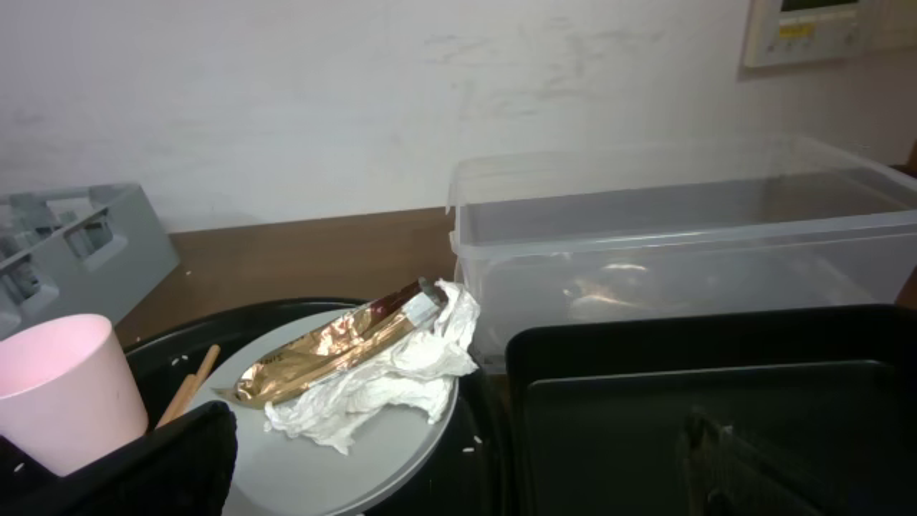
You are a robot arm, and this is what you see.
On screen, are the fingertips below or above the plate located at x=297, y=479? Above.
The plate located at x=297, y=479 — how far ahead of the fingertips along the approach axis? ~4.9 inches.
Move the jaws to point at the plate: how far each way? 3.8 inches to the left, then 6.5 inches down.
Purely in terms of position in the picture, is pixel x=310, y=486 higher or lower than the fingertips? Lower.
